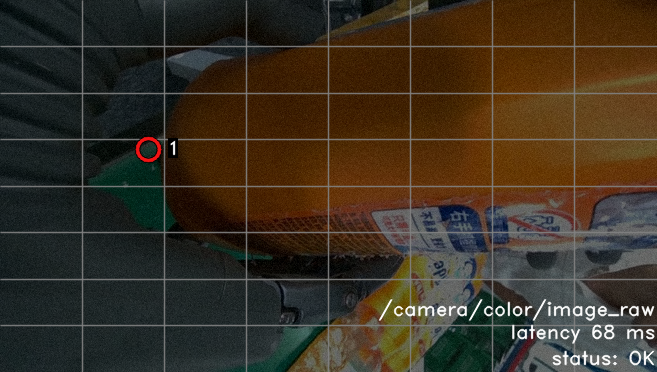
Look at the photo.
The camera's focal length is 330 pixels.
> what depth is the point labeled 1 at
225 mm
